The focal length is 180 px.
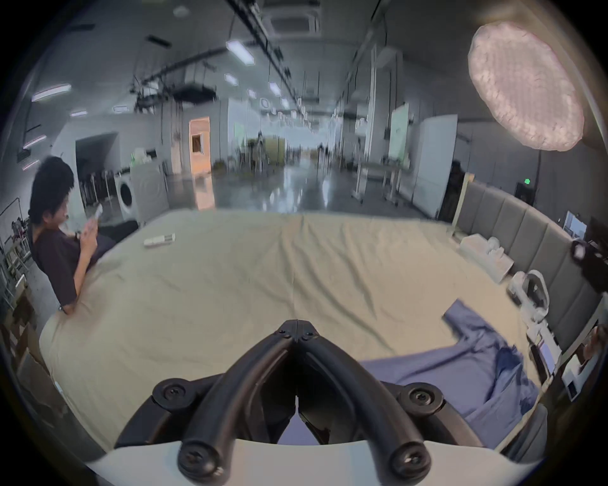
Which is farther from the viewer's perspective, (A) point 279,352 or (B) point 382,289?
(B) point 382,289

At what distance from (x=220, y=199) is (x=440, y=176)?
379.3 centimetres

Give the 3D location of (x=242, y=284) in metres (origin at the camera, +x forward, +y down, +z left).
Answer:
(0.453, 0.108, 0.165)

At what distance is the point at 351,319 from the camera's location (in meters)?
0.371

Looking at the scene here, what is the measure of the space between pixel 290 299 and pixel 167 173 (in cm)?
767.8

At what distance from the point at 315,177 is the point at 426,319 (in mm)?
5114

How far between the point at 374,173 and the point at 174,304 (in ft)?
20.148

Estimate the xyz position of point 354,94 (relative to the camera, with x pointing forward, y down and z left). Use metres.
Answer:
(5.265, -5.855, -1.959)

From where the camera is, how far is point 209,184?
13.517 feet

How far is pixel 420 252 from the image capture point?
2.113ft

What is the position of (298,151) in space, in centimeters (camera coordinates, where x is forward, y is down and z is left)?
(630.3, -353.8, 22.9)

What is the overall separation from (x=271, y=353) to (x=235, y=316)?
33.5 centimetres

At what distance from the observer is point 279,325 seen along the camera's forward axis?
1.149ft

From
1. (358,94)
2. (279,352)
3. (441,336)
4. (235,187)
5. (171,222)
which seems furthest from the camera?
(358,94)

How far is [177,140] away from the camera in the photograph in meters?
5.154

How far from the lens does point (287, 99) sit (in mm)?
5484

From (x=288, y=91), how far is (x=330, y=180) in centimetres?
443.4

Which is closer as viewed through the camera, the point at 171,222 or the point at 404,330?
the point at 404,330

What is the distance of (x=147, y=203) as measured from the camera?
5.667 feet

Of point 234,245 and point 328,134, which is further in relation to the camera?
point 328,134

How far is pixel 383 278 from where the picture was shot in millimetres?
502

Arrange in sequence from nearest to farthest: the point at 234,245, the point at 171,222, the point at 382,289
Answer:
the point at 382,289 → the point at 234,245 → the point at 171,222

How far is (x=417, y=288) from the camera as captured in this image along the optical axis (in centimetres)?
46.0
